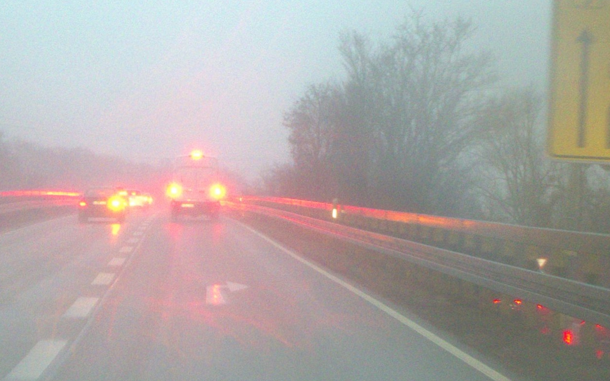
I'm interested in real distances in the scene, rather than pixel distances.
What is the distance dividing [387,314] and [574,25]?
3.91 m

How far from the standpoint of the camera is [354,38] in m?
19.5

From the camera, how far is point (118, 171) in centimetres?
6263

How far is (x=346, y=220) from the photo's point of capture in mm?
37826

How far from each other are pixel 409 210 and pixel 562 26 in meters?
2.72

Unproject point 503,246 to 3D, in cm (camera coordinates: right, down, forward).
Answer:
(228, 64, 1931)

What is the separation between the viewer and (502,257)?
19485 mm

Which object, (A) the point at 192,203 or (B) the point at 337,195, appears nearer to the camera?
(B) the point at 337,195

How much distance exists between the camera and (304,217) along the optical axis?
3786 cm

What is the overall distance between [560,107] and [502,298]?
7.49 feet

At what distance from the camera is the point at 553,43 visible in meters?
19.3

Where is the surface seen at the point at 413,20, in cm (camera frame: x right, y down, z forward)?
(125, -195, 1941)

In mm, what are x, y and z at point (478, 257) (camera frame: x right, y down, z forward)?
(2020, 772, 19497)

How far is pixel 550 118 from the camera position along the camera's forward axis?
19208 millimetres

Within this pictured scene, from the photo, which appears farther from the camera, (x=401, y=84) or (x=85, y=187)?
(x=85, y=187)

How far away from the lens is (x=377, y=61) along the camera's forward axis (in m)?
19.5

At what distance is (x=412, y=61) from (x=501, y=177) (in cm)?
169

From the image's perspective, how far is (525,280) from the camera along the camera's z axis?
1922cm

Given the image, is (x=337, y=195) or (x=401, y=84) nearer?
(x=401, y=84)

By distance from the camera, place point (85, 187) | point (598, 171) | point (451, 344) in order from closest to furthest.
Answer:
point (451, 344)
point (598, 171)
point (85, 187)

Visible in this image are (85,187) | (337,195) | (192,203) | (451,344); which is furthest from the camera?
(192,203)

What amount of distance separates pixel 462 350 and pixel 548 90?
4539 mm

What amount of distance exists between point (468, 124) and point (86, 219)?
44570 millimetres
